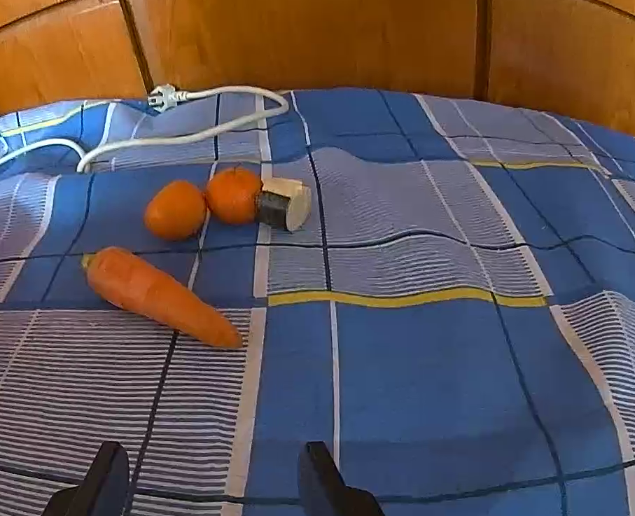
camera depth of the spot at (179, 156) = 33.7 centimetres
distance from camera to the spot at (46, 216) = 28.7 centimetres
the spot at (204, 382) distance to camera = 18.1 centimetres
camera distance difference the spot at (524, 246) vs the spot at (157, 409) = 9.3 centimetres
true distance the spot at (157, 409) to the spot at (524, 246) = 23.8 centimetres
far object the spot at (386, 500) vs the spot at (15, 215) = the spot at (15, 215)
